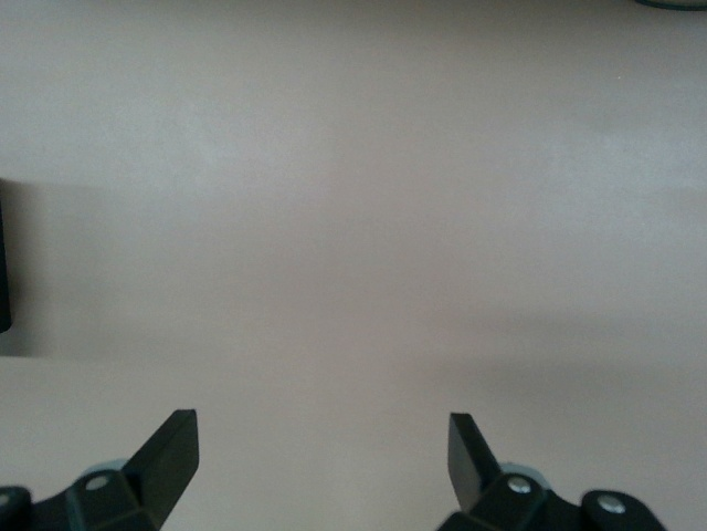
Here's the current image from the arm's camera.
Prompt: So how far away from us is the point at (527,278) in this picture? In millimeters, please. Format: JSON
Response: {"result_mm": 587}

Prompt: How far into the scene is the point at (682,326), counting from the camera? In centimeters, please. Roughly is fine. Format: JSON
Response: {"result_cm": 59}

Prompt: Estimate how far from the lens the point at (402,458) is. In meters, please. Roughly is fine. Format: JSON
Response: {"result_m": 0.63}

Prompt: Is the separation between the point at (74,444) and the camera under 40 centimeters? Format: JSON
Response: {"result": false}

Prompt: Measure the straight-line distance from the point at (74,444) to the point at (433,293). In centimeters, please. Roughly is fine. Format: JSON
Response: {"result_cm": 59}

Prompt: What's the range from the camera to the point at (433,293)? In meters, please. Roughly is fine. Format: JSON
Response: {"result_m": 0.59}

